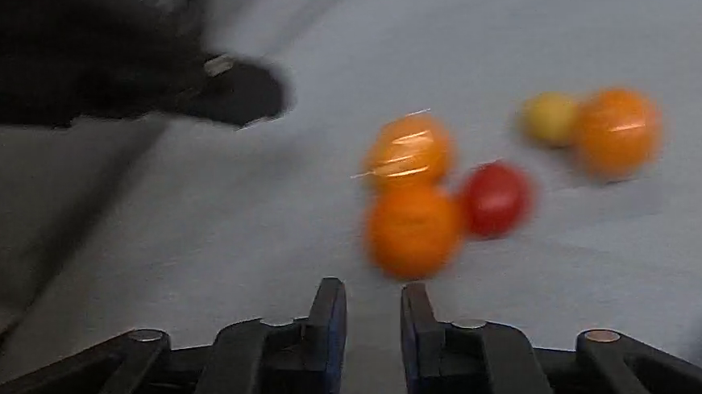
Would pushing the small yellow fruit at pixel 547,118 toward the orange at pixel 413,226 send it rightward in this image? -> no
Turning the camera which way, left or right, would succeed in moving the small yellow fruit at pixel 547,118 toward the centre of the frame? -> right
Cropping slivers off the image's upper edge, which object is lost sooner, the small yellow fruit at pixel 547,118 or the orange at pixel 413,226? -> the small yellow fruit
